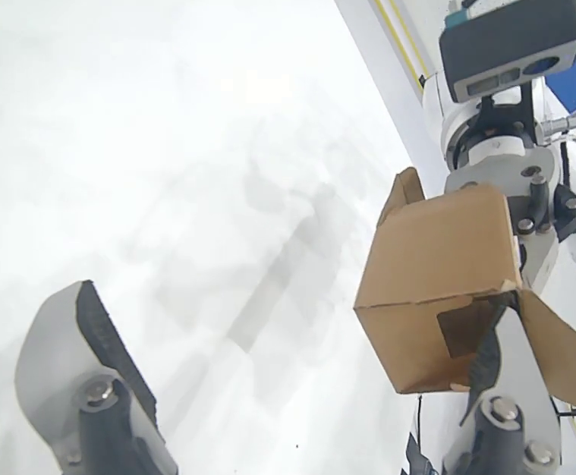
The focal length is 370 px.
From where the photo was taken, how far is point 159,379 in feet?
0.760

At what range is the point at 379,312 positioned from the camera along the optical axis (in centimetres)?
18.2

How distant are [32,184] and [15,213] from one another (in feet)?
0.067

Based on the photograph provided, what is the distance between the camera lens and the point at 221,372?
268 mm

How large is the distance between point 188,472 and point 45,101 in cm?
25.3

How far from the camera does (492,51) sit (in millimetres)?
191

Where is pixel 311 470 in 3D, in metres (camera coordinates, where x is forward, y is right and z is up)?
(0.303, 0.021, -0.211)

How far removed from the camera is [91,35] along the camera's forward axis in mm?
278

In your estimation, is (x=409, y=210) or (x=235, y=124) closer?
(x=409, y=210)

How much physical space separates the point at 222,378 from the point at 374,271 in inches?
5.79

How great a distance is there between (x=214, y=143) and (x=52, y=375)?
0.281m

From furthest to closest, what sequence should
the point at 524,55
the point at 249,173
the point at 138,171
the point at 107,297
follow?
the point at 249,173, the point at 138,171, the point at 107,297, the point at 524,55

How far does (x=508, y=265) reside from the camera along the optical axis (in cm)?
15.7

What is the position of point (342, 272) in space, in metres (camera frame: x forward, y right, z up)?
(0.427, 0.064, -0.041)

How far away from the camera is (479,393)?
0.288ft

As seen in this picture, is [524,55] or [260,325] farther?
[260,325]

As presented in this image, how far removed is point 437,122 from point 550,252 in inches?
7.63

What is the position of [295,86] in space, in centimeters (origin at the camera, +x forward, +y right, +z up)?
(45.9, 1.0, 17.9)

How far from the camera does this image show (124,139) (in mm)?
272

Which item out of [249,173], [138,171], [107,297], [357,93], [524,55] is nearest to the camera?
[524,55]

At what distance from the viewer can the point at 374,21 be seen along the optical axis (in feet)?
8.343

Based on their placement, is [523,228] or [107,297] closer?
[523,228]

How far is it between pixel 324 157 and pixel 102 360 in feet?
1.345
